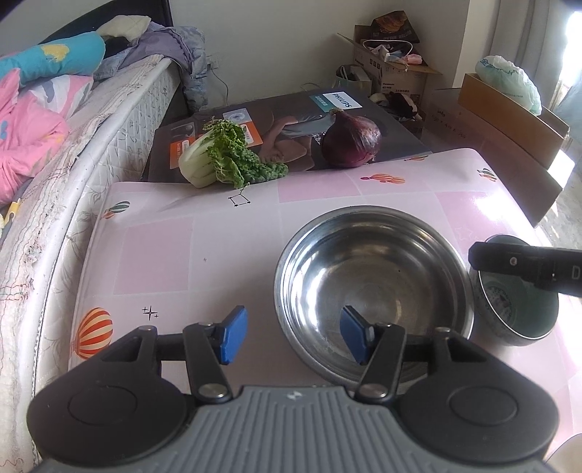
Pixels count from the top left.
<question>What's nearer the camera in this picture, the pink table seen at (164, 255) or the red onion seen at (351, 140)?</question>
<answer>The pink table.</answer>
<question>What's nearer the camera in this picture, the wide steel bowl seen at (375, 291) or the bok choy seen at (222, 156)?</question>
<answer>The wide steel bowl.</answer>
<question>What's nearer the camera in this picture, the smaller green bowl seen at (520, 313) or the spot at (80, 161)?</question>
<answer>The smaller green bowl seen at (520, 313).</answer>
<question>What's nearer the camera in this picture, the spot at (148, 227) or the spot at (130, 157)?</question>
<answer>The spot at (148, 227).</answer>
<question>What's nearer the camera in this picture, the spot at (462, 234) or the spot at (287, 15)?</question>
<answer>The spot at (462, 234).</answer>
